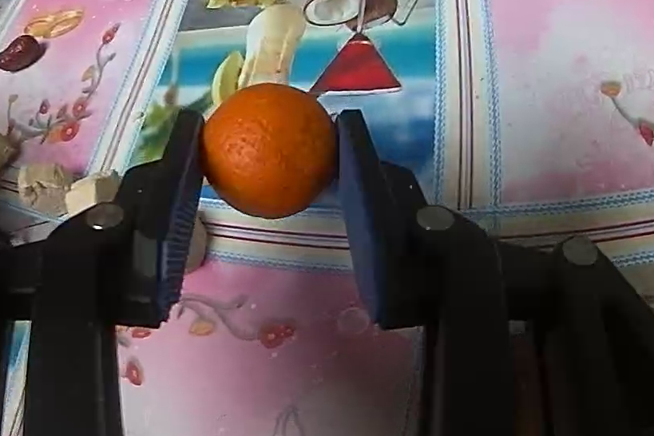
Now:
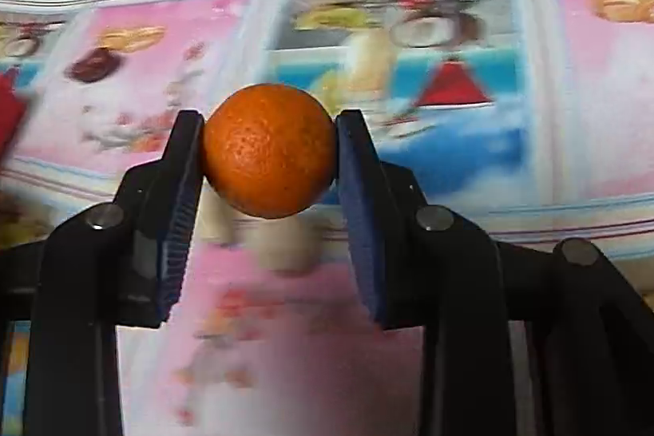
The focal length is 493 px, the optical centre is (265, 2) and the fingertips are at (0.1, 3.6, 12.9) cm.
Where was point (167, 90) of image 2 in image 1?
[83, 76]
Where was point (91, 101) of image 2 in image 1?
[17, 90]
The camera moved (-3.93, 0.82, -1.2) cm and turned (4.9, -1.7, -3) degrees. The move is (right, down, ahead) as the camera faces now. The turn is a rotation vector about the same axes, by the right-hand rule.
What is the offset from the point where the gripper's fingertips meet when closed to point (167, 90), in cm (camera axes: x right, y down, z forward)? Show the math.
Match in image 1: (83, 76)
Lens distortion: too large to triangulate
Depth by eye ≈ 25.7 cm
Right of the camera = (x − centre x) × depth / focal length = (167 − 265) × 25.7 / 493 = -5.1 cm
Down from the camera = (y − centre y) × depth / focal length = (90 − 2) × 25.7 / 493 = 4.6 cm
Offset = (right, down, depth) − fingertips = (-5.1, 4.6, 25.7) − (0.1, 3.6, 12.9) = (-5.2, 1.0, 12.8) cm
Between the fingers? no
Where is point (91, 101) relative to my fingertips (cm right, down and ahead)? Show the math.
Match in image 1: (17, 90)
Lens distortion: too large to triangulate
Depth by eye ≈ 27.1 cm
Right of the camera ≈ -10.1 cm
Down from the camera ≈ 5.7 cm
Offset = (right, down, depth) − fingertips = (-10.1, 5.7, 27.1) − (0.1, 3.6, 12.9) = (-10.2, 2.1, 14.2) cm
Between the fingers? no
